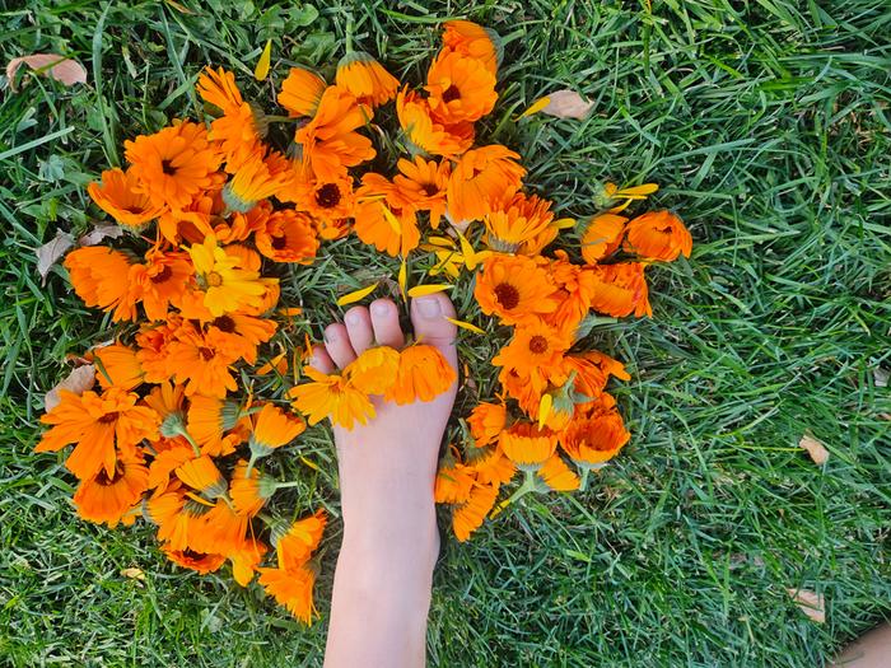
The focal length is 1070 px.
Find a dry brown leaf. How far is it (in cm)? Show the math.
Location: (49, 68)
Opposite edges: (7, 65), (85, 71)
Span in the image = √((85 − 7)² + (71 − 65)²) = 78 px
True span ≈ 4.5 cm
Distance = focal length × true span ÷ span in the image = 1070 × 4.5 ÷ 78 = 61.7 cm
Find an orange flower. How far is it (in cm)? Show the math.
Location: (97, 429)
Opposite edges: (35, 448), (157, 416)
Span in the image = √((157 − 35)² + (448 − 416)²) = 126 px
True span ≈ 7.1 cm
Distance = focal length × true span ÷ span in the image = 1070 × 7.1 ÷ 126 = 60.3 cm
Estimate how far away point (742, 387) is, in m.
0.663
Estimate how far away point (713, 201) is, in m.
0.638
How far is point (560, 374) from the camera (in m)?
0.609
